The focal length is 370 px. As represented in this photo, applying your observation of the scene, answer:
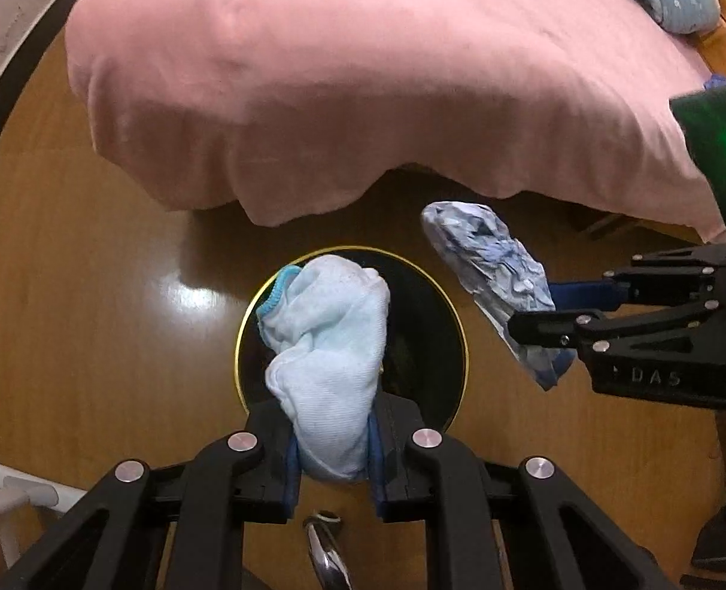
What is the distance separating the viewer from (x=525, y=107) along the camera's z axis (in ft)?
0.976

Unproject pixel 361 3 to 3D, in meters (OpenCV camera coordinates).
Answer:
(0.005, -0.245, 0.241)

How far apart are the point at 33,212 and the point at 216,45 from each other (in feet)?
1.918

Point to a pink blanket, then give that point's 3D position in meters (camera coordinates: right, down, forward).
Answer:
(358, 42), at (0.001, -0.194, 0.236)

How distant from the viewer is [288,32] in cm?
22.4

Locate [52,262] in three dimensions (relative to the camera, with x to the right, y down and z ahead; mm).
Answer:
(-547, -52, 481)

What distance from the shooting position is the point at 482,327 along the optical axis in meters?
0.666

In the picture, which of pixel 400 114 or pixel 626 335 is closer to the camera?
pixel 626 335

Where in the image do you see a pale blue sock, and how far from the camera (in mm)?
(328, 347), 96 mm

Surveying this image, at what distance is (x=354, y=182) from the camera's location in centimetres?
37.1

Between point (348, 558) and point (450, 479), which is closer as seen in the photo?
point (450, 479)

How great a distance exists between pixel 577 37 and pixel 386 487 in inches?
24.60

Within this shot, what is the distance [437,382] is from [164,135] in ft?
1.322

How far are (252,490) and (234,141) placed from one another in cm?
28.0

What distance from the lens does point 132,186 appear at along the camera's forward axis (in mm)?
552

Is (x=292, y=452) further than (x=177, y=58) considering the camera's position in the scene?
No

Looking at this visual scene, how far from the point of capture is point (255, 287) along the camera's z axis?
57.2 cm

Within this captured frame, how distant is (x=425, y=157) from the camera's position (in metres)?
0.384

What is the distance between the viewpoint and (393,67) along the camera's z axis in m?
0.248
